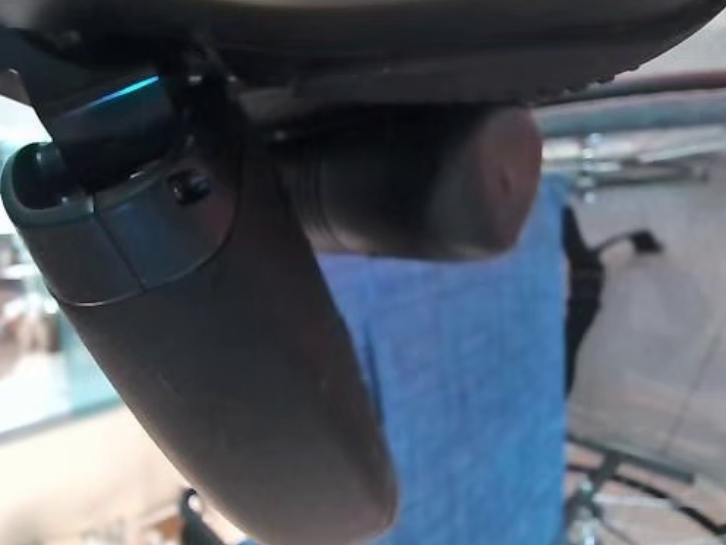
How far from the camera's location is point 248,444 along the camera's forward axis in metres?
0.060

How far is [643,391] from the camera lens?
2.377 ft

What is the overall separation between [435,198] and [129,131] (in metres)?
0.049

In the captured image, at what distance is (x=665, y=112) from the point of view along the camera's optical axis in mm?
299

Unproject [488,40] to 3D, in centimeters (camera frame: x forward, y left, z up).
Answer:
(4.8, -1.3, 2.4)

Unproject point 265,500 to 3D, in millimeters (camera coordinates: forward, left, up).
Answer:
(65, 15, -34)

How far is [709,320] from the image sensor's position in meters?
0.651

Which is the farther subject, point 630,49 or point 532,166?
point 532,166

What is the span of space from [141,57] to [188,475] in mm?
55

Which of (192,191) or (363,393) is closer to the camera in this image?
(192,191)

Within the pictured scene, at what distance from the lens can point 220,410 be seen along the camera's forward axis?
0.057 m

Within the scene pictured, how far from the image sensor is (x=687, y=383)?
0.682 m

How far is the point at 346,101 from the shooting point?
56 millimetres

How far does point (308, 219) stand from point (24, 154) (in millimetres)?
55

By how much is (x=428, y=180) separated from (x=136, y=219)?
0.049 m

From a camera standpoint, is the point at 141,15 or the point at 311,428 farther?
the point at 311,428

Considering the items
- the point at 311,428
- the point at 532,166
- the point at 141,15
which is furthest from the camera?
the point at 532,166

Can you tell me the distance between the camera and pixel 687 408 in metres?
0.687

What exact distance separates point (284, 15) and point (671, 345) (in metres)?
0.799

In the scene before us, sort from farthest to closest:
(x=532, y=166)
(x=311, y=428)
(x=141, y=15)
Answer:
(x=532, y=166), (x=311, y=428), (x=141, y=15)

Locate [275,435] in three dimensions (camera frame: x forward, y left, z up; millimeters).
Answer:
(60, 12, -22)

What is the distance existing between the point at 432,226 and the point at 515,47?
3.5cm

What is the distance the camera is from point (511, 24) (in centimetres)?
4.6
